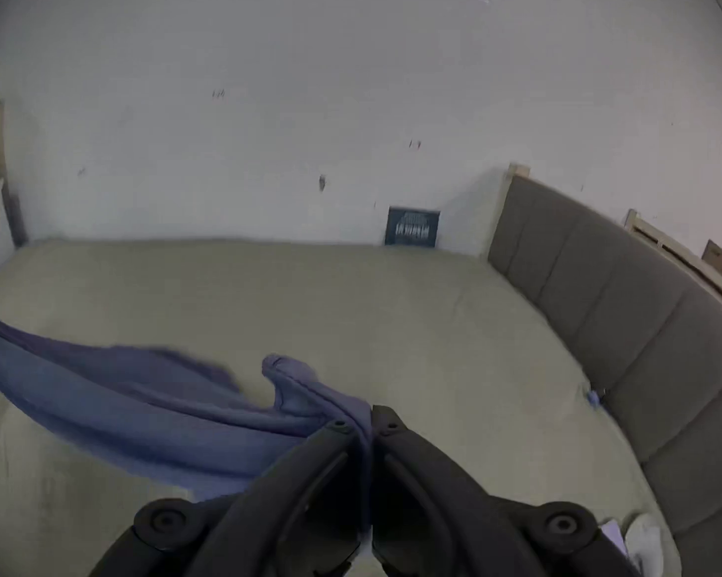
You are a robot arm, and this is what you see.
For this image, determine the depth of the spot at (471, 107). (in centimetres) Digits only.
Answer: 70.7
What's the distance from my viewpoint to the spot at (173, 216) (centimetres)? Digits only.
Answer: 81.3
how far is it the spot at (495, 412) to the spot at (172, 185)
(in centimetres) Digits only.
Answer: 105.8
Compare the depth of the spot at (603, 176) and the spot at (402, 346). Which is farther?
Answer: spot at (603, 176)
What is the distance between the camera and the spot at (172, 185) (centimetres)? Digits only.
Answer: 75.8
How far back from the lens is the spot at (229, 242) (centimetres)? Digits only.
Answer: 82.3
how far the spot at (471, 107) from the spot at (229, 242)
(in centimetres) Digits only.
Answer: 86.1
